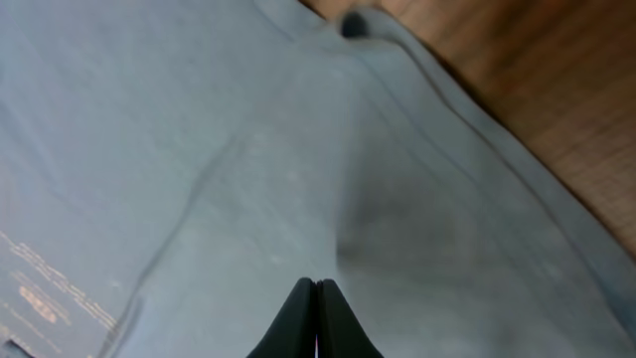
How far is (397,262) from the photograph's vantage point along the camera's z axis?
4.55 inches

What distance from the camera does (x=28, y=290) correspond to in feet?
0.87

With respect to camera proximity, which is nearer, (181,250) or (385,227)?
(385,227)

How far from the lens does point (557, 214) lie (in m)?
0.09

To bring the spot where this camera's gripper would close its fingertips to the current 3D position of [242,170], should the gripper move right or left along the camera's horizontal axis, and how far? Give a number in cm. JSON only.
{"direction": "left", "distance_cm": 2.8}

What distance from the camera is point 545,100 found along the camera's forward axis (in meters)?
0.08

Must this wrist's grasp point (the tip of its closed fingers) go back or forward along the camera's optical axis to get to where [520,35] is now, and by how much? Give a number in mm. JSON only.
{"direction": "back", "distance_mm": 19}

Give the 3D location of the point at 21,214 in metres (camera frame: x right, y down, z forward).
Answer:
(-0.194, 0.024, 0.211)

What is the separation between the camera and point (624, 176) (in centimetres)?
7.9

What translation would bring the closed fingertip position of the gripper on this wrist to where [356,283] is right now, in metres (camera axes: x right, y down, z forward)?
(0.016, 0.007, 0.032)

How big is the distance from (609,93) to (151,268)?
7.99 inches

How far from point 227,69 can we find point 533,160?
96 mm

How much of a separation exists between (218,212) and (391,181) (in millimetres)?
77

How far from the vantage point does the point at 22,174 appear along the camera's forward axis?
0.19 meters

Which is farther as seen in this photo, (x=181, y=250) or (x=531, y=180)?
(x=181, y=250)

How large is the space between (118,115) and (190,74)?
4.7 cm

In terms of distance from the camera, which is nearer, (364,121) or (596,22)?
(596,22)

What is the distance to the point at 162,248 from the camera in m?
0.17

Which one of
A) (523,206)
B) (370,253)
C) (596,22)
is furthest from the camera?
(370,253)

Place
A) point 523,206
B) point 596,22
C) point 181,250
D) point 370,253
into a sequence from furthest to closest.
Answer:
point 181,250 → point 370,253 → point 523,206 → point 596,22

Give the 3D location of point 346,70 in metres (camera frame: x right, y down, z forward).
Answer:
(0.009, -0.031, 0.094)

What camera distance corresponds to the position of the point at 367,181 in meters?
0.11

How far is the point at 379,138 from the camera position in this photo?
99 mm

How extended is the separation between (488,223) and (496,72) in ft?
0.14

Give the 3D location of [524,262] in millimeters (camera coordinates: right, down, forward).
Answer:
(64, 26, 98)

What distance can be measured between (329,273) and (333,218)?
0.03 meters

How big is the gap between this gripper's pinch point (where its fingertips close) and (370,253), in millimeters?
32
